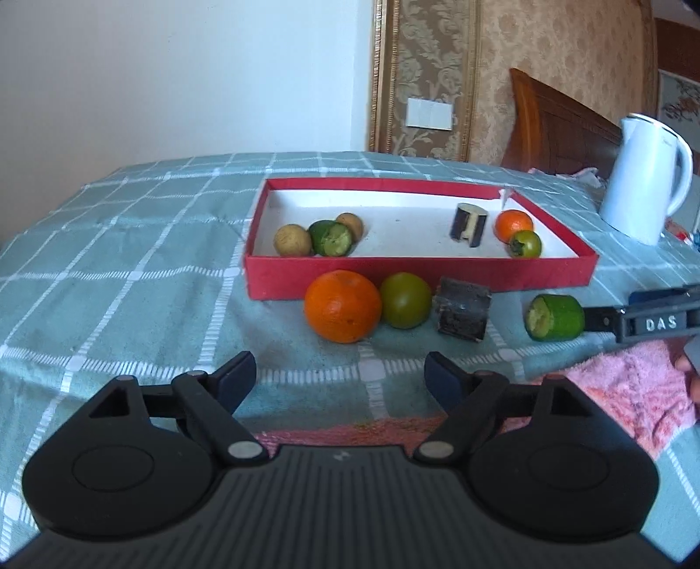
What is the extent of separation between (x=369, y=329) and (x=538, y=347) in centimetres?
11.7

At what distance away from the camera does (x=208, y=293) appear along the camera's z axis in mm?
219

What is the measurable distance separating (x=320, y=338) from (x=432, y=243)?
0.168 metres

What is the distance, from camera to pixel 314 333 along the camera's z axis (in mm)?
191

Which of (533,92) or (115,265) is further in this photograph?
(533,92)

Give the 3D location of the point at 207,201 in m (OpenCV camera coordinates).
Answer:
(-0.169, -0.096, 0.381)

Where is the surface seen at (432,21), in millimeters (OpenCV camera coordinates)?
(271, -762, 723)

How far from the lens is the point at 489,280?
8.90 inches

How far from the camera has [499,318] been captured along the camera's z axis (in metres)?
0.211

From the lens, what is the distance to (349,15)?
2.353 ft

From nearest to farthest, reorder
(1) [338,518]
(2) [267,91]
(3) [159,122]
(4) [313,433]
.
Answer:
1. (1) [338,518]
2. (4) [313,433]
3. (3) [159,122]
4. (2) [267,91]

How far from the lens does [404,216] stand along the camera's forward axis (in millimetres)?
352

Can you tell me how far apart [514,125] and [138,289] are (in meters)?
1.373

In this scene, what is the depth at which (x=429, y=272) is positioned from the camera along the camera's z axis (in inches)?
8.39

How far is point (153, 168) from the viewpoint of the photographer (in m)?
0.543

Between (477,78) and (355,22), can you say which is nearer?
(355,22)

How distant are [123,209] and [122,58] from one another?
1.924ft

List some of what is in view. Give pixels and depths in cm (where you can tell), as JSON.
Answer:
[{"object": "white kettle", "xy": [643, 179]}, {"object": "green tomato", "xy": [525, 244], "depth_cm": 26.6}, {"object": "pink towel", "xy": [630, 394]}, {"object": "red box", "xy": [445, 268]}]
